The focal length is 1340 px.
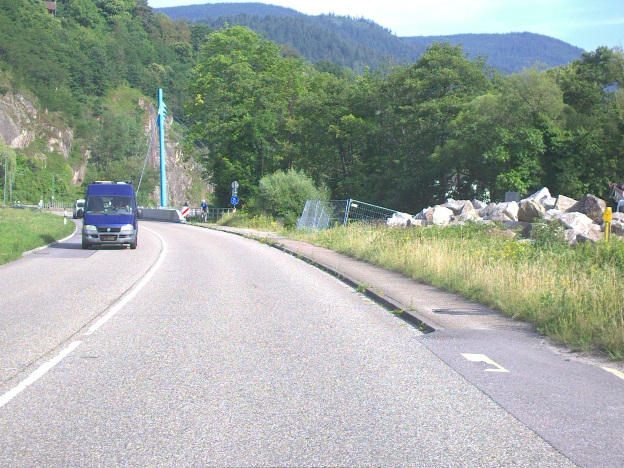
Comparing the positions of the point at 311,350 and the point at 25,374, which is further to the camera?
the point at 311,350

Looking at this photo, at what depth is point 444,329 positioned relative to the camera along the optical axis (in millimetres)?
16422

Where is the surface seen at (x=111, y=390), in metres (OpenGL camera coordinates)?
(-1.73, -1.34, -11.48)

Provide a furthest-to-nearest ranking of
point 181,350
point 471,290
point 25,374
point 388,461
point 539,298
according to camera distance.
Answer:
point 471,290, point 539,298, point 181,350, point 25,374, point 388,461

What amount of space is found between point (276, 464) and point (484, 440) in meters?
1.57

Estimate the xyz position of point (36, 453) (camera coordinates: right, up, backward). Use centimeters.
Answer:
(-175, -139, -847)

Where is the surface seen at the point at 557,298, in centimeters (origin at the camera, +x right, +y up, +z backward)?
(299, -79, -1634)

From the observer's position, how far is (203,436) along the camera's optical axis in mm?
9055

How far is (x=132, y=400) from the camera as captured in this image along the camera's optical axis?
10875 millimetres

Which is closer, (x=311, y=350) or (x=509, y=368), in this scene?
(x=509, y=368)

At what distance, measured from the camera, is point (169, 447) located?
861 centimetres

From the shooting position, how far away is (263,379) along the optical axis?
12.2m

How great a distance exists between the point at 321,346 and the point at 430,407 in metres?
4.77

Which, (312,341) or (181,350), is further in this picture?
(312,341)

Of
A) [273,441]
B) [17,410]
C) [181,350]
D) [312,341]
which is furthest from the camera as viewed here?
[312,341]

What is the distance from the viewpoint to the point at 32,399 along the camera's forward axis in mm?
10848

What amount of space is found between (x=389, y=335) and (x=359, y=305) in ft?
16.0

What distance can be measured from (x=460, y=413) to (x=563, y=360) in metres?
4.27

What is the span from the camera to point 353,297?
23.4 meters

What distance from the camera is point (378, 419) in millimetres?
9969

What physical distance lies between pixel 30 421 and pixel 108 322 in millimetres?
8502

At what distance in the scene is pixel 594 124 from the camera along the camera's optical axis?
75.2m

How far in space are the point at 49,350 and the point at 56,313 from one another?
5.06 metres
